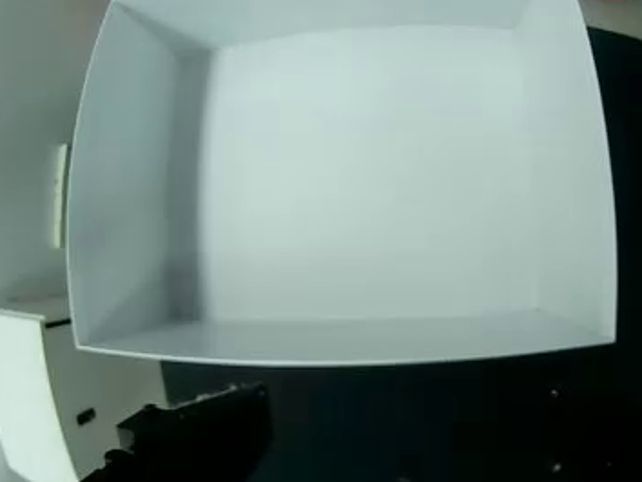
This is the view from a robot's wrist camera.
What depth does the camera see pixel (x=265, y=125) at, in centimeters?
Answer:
36.9 cm.
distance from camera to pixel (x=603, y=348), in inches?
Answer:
11.4 in.
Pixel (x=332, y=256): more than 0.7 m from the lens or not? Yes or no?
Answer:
No.
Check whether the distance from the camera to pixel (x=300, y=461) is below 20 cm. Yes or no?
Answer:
No.
